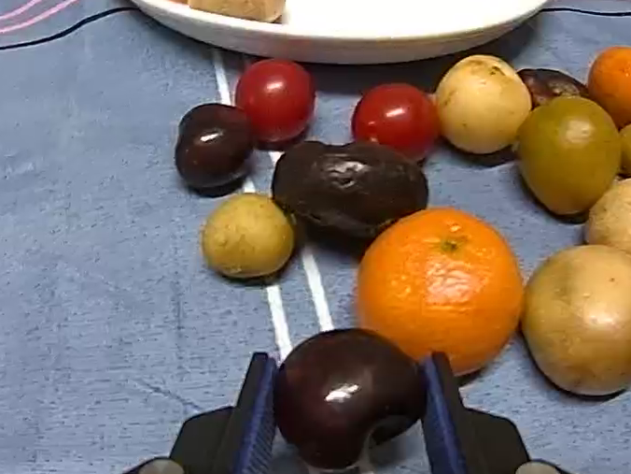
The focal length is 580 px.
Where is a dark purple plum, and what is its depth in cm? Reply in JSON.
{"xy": [348, 409], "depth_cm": 10.7}
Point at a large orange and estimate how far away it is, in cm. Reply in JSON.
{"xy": [440, 290], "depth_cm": 13.7}
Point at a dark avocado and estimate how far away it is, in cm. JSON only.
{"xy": [348, 188], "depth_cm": 16.0}
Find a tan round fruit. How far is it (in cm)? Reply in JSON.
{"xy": [594, 318], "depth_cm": 14.2}
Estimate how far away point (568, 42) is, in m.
0.283
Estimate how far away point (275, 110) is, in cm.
20.4
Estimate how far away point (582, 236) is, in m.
0.198
